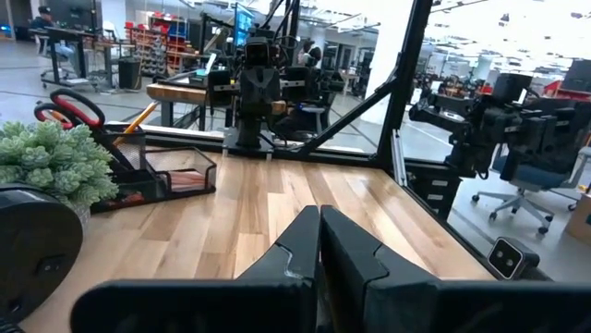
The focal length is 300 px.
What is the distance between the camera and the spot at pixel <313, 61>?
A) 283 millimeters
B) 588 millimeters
B) 588 millimeters

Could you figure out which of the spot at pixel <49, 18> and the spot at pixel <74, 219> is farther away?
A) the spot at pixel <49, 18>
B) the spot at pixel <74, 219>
A) the spot at pixel <49, 18>

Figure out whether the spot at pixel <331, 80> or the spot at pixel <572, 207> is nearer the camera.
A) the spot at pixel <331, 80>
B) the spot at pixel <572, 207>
A) the spot at pixel <331, 80>

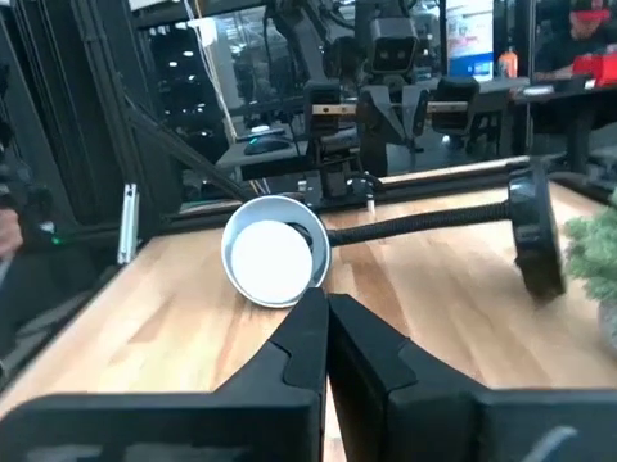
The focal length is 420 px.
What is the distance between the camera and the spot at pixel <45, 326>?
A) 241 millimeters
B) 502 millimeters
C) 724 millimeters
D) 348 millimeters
B) 502 millimeters

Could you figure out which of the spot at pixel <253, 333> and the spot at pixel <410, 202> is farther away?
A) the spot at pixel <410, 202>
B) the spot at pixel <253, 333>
A) the spot at pixel <410, 202>

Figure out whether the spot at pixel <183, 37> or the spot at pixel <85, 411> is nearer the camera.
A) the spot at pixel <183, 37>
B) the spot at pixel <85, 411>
B) the spot at pixel <85, 411>

